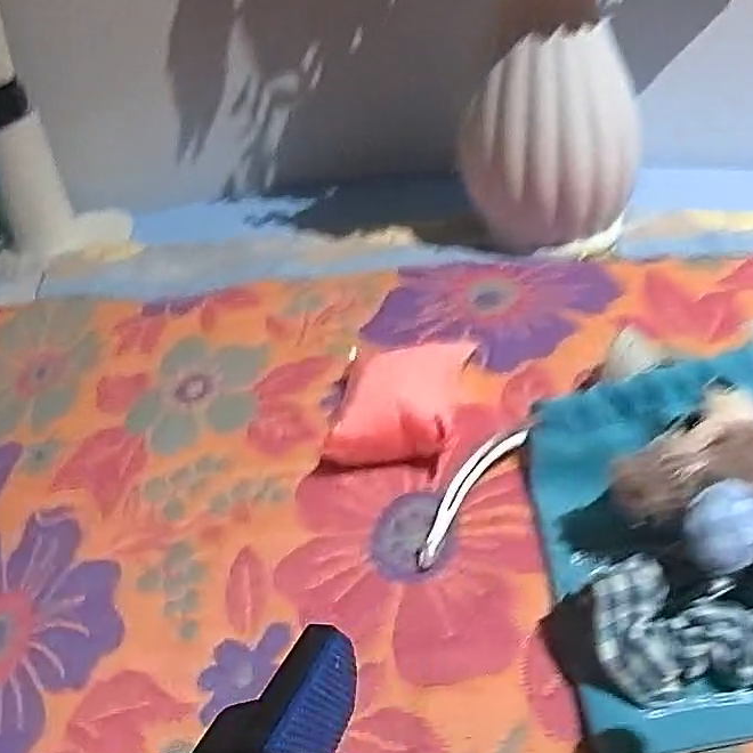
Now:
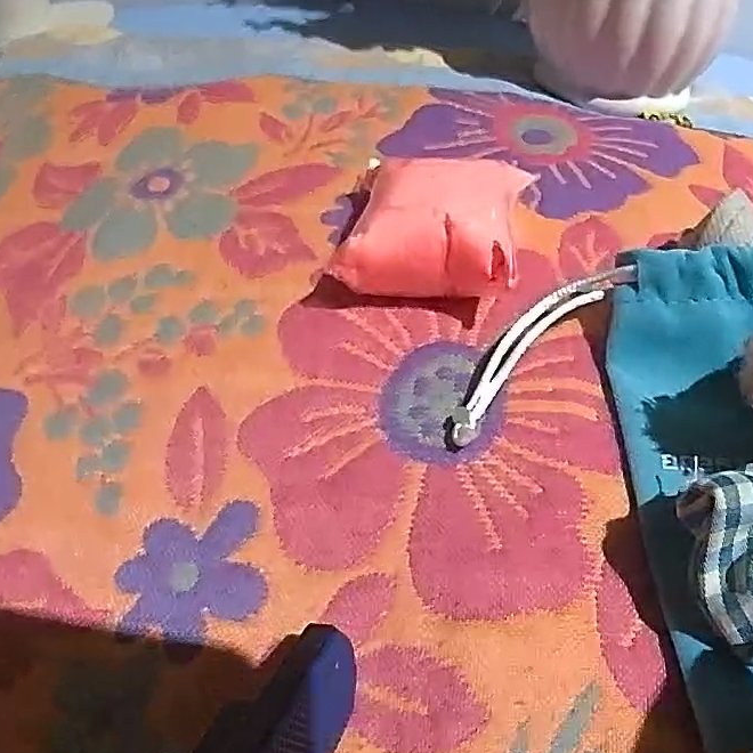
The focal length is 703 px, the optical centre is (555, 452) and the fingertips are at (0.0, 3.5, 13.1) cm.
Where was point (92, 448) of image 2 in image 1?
[173, 597]
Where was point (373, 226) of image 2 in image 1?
[350, 412]
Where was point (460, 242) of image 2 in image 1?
[411, 417]
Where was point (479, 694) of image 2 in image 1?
[440, 733]
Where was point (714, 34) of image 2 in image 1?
[622, 173]
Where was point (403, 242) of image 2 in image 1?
[370, 424]
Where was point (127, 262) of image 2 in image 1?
[180, 456]
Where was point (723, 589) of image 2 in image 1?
[618, 652]
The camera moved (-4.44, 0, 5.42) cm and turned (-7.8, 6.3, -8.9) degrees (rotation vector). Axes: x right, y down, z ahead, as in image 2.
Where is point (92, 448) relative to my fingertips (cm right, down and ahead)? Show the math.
Same point in image 1: (173, 597)
Lens distortion: large, but it mostly cancels out here
With the camera's turn undone = (173, 597) rotated by (7.8, -6.3, 8.9) degrees = (61, 436)
Shift in x = 61 - 92 = -31 px
Pixels from centre = 61 - 555 = -494 px
Depth = (focal length · move right - pixels from centre · move ahead) / shift = (703 · (-4.44) - (-494) · 5.42) / (-31) = (-3121.32 - (-2677.48)) / (-31) = -443.84 / (-31) = 14.3 cm
Right of the camera ≈ -11.2 cm
Down from the camera ≈ -0.1 cm
Offset = (right, down, depth) - fingertips = (-11.2, -0.1, 14.3) - (0.0, 3.5, 13.1) = (-11.2, -3.6, 1.2) cm
Would the fingertips close on that exact spot? no
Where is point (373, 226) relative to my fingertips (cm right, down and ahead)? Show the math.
Same point in image 1: (350, 412)
Lens distortion: large, but it mostly cancels out here
With the camera's turn undone = (350, 412) rotated by (7.8, -6.3, 8.9) degrees = (275, 272)
Shift in x = 275 - 373 = -98 px
Pixels from centre = 275 - 555 = -280 px
Depth = (focal length · move right - pixels from centre · move ahead) / shift = (703 · (-4.44) - (-280) · 5.42) / (-98) = (-3121.32 - (-1517.6)) / (-98) = -1603.72 / (-98) = 16.4 cm
Right of the camera ≈ -4.5 cm
Down from the camera ≈ -5.6 cm
Offset = (right, down, depth) - fingertips = (-4.5, -5.6, 16.4) - (0.0, 3.5, 13.1) = (-4.5, -9.1, 3.3) cm
Would the fingertips close on that exact spot? no
